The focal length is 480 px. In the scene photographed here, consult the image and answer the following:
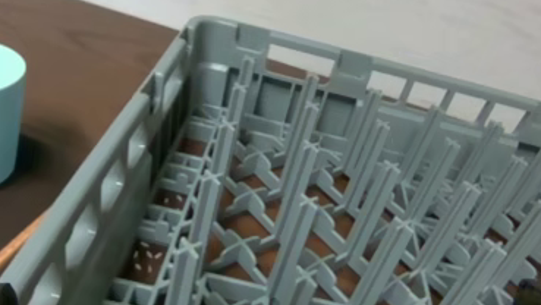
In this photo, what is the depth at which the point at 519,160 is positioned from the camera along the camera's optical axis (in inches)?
13.77

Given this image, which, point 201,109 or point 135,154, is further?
point 201,109

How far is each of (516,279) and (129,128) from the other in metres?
0.297

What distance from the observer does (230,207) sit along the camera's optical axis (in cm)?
34.7

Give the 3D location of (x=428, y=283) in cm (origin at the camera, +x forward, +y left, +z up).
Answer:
(33.7, -11.2, -9.3)

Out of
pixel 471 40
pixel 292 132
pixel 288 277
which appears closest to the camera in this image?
pixel 288 277

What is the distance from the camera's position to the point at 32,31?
1.761 feet

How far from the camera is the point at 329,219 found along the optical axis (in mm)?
350

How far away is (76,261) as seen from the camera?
21.7 centimetres

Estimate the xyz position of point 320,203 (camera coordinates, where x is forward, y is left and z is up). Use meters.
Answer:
(0.386, -0.040, -0.041)

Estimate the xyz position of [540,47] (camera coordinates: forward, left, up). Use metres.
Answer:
(0.550, -0.314, 0.122)

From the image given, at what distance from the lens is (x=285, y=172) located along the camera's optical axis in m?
0.376

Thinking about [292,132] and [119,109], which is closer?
[292,132]

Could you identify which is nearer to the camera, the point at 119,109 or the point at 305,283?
the point at 305,283

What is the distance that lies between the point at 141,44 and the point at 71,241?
40.2 cm

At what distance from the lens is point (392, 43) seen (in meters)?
0.583

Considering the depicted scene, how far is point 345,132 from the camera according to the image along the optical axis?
1.512 feet

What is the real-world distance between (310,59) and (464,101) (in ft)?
0.663

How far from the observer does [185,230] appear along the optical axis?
1.061 feet

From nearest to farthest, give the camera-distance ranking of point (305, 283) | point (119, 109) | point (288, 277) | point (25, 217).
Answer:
point (305, 283)
point (288, 277)
point (25, 217)
point (119, 109)

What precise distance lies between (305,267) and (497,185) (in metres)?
0.165

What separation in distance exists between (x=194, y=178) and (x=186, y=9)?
0.326m

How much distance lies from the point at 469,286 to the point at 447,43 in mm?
373
